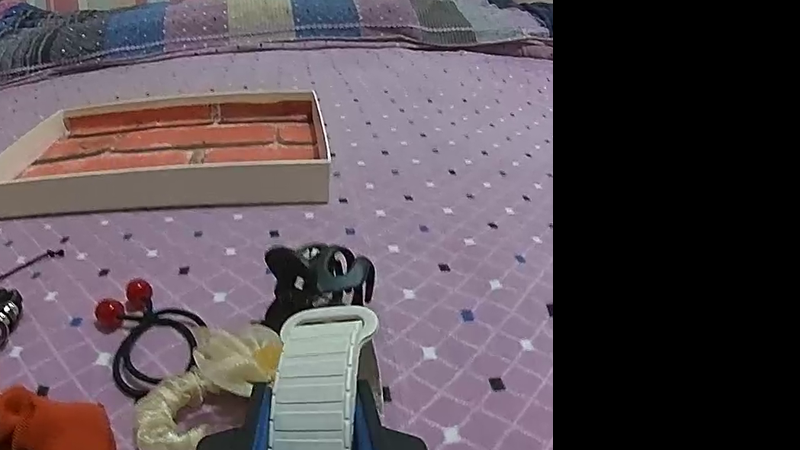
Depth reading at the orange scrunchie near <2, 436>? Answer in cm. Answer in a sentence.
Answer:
The orange scrunchie near <2, 436> sits 14 cm from the camera.
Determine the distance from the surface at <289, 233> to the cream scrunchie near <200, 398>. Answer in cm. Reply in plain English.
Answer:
Straight-line distance, the surface at <289, 233> to the cream scrunchie near <200, 398>: 16 cm.
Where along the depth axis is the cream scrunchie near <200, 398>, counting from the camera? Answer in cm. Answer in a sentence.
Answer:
The scene depth at the cream scrunchie near <200, 398> is 19 cm.
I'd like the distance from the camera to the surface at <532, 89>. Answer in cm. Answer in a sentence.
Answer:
The distance between the lens and the surface at <532, 89> is 75 cm.
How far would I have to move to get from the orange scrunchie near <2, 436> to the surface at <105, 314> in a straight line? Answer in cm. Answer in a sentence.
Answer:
Measured in 3D, the distance from the orange scrunchie near <2, 436> to the surface at <105, 314> is 10 cm.
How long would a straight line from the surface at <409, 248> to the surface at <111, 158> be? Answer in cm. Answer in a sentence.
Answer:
The straight-line distance between the surface at <409, 248> and the surface at <111, 158> is 33 cm.
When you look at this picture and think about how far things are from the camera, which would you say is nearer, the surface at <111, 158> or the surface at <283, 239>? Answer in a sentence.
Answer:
Looking at the surface at <111, 158> and the surface at <283, 239>, what sits nearer the lens is the surface at <283, 239>.
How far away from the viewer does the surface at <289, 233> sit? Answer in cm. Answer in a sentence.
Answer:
The scene depth at the surface at <289, 233> is 33 cm.
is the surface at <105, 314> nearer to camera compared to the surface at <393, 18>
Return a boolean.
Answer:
true
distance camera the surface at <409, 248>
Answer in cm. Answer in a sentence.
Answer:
The surface at <409, 248> sits 30 cm from the camera.
